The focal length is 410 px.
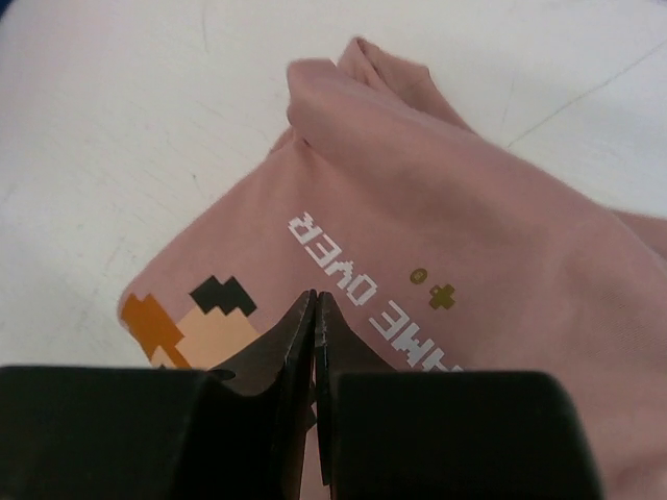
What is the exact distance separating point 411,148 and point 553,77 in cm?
10.1

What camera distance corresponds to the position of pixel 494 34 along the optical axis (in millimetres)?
220

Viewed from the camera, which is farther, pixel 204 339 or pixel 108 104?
pixel 108 104

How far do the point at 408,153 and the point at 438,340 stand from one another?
7.8 centimetres

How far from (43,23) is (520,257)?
0.376 metres

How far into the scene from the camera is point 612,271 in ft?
0.492

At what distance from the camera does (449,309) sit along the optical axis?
16.8 centimetres

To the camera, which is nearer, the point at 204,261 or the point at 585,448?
the point at 585,448

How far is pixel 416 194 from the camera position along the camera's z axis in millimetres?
175

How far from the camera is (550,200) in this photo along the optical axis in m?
0.158

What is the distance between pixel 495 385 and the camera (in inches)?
1.35

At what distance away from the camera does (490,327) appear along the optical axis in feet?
0.534

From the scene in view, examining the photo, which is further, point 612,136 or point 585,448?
point 612,136

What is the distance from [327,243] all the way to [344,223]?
0.012 metres

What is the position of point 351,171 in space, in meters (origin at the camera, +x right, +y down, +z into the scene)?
(0.008, -0.039, 0.190)

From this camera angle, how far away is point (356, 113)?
18.0 centimetres

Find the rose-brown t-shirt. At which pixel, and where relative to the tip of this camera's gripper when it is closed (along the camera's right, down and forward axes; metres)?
[490, 241], offset (0.070, -0.023, 0.017)

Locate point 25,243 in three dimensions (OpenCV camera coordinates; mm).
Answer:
(-211, -9, 276)
